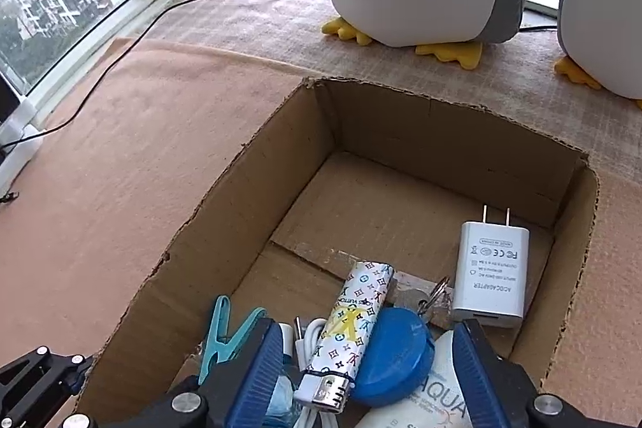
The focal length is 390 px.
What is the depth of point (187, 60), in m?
0.368
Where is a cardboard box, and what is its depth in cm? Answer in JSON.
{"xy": [355, 170], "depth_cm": 25.1}
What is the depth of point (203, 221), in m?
0.188
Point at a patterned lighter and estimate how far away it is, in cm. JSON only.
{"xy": [330, 374], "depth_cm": 16.1}
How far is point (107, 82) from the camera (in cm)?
38.9
